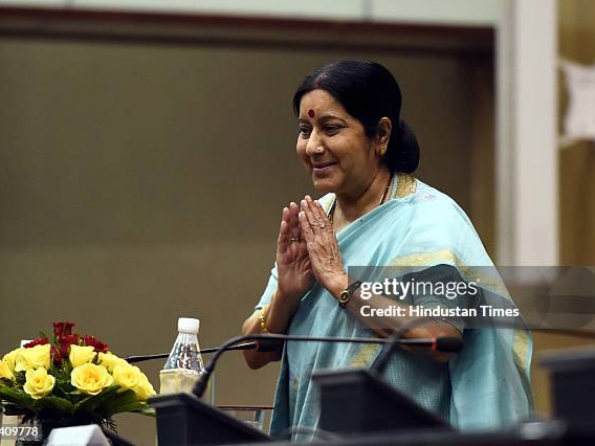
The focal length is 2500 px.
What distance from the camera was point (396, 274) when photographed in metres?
4.70

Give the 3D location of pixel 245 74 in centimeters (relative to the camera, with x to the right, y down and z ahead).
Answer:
(-25, -71, 1194)

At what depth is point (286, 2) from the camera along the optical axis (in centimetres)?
1055

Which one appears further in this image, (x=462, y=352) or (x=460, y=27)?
(x=460, y=27)

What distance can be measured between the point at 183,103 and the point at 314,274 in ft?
22.9

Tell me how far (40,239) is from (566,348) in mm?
5833

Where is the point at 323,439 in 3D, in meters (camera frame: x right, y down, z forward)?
(0.03, 0.24, 2.81)

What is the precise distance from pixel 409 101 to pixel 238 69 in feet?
2.73

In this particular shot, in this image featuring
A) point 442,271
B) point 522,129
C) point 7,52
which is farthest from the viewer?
point 7,52

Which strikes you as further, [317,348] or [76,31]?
[76,31]

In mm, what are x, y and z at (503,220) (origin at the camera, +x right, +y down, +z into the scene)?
(846, -11, 10268)

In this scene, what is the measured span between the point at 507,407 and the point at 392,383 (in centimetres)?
22

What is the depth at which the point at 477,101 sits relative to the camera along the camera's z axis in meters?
12.1

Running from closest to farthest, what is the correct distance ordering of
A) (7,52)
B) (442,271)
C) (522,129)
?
(442,271) < (522,129) < (7,52)

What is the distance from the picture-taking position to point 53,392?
4249 millimetres

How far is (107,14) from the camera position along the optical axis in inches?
412

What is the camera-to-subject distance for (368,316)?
4.57m

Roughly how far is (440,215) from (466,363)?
0.34m

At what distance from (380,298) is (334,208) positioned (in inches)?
28.5

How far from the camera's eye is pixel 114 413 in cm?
433

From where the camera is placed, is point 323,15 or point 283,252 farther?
point 323,15

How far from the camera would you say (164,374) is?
4292 millimetres

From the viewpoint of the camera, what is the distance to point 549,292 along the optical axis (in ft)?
15.4
